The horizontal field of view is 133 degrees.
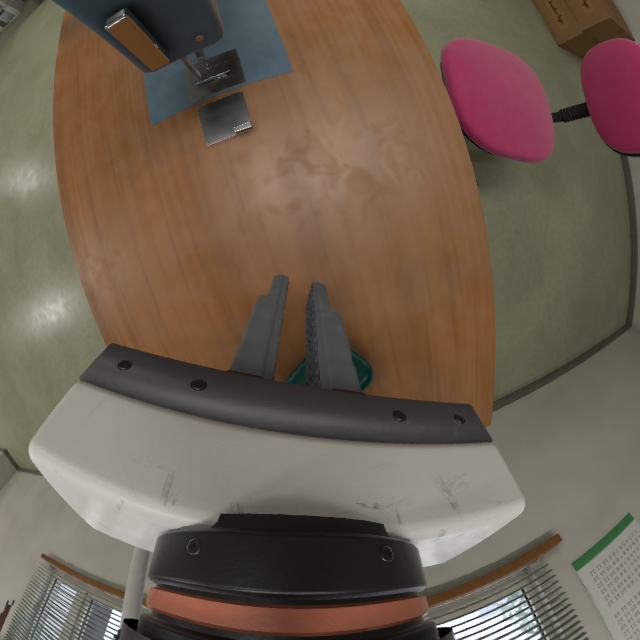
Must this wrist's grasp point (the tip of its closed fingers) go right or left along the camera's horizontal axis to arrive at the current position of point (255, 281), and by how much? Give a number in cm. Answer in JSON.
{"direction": "left", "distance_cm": 5.5}

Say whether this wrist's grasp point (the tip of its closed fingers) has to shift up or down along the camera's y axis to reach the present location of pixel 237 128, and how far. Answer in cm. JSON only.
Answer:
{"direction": "up", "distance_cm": 18.4}

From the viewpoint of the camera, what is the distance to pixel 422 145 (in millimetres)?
256

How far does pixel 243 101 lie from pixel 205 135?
0.058 metres

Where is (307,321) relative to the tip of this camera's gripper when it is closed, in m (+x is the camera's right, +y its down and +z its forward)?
(0.009, 0.021, -0.030)

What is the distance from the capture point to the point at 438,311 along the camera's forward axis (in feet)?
1.049

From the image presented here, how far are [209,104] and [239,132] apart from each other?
0.194 ft

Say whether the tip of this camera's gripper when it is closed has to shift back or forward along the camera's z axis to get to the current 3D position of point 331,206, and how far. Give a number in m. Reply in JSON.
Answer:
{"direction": "forward", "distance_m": 0.070}

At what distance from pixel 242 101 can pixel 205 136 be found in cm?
5.8

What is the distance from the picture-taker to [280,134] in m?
0.248

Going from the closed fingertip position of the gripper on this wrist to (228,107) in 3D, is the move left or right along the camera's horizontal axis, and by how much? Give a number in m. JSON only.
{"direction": "left", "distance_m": 0.085}

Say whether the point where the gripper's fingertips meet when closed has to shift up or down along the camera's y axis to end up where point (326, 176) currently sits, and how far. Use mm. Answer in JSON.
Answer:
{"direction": "up", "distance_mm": 133}

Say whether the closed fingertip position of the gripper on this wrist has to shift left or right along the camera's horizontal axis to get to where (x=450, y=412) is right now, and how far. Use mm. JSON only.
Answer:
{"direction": "right", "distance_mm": 62}

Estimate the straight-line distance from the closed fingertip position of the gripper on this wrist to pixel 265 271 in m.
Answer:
0.104

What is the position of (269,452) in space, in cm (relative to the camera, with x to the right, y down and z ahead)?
(-1.1, 2.9, 5.5)

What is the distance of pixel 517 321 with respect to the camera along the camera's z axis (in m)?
1.159

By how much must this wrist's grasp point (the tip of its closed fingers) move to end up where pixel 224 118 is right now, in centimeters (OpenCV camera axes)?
(-8.9, -20.4, 2.9)

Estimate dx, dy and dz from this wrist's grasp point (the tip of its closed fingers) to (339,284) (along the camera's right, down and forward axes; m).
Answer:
(0.039, -0.019, 0.097)

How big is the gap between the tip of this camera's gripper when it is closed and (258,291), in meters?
0.109

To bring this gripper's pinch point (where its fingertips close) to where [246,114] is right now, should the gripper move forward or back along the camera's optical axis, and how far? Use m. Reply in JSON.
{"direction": "forward", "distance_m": 0.029}
